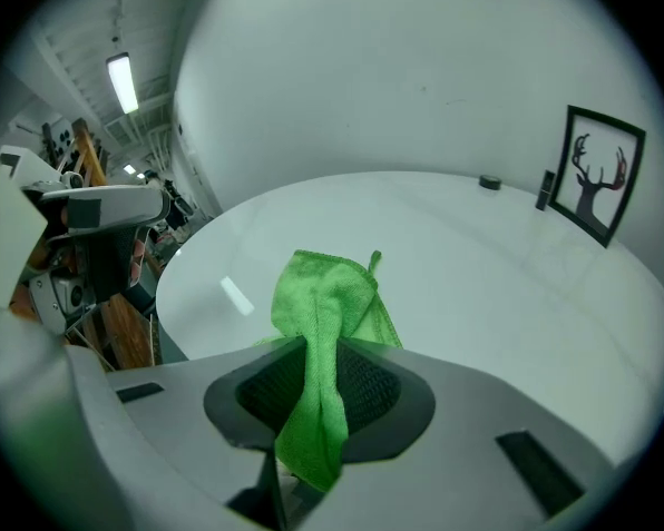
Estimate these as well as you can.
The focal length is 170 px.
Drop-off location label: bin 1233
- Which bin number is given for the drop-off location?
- Bin 1233
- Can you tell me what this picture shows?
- A robot gripper works over a shiny white round table, with a framed deer picture standing near the far edge and a cluttered workspace off to the left.
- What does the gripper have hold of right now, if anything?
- It is pinching a green cloth between its dark fingertips.
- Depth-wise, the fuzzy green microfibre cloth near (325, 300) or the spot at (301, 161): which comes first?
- The fuzzy green microfibre cloth near (325, 300).
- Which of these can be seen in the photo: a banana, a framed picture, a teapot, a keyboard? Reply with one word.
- Picture
